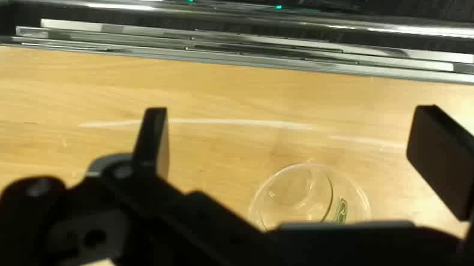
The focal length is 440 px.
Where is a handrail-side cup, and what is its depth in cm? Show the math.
Position in the image: (302, 195)
Edge pixels: (253, 198), (361, 189)
Size in pixels = √((361 − 253)² + (198 − 189)²) = 108 px
Real size ≈ 11.0 cm
Distance from the camera = focal length × real size / size in pixels = 440 × 11.0 / 108 = 44.8 cm
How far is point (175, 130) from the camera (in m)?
0.44
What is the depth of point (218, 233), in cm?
8.6
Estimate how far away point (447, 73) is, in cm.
44.4
